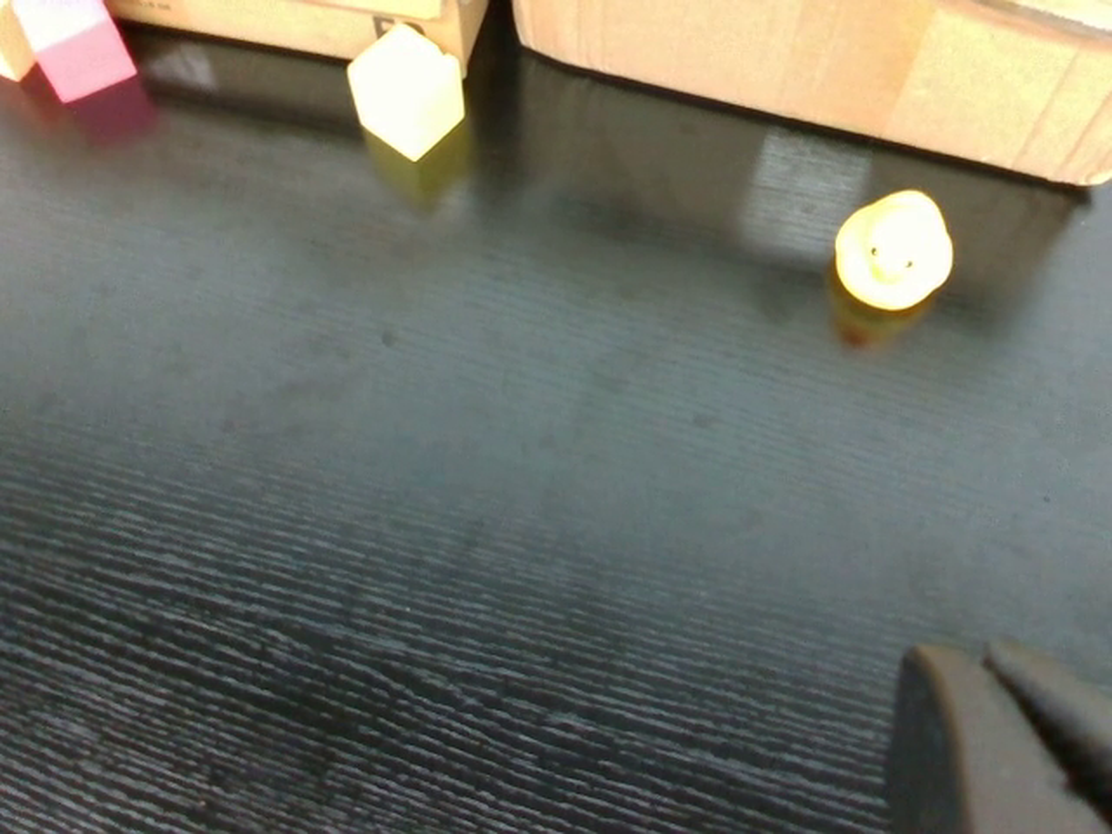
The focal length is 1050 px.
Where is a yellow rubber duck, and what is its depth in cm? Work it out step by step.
Position in the image: (893, 247)
Endpoints: (870, 203), (916, 303)
Span in the image = √((916 - 870)² + (303 - 203)²) = 110 px
True span ≈ 4.6 cm
Distance from the camera = focal length × true span / span in the image = 1050 × 4.6 / 110 = 43.9 cm
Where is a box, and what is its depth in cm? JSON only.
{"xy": [1001, 82], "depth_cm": 43.5}
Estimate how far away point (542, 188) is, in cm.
47.9
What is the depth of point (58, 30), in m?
0.485
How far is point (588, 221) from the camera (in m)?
0.472
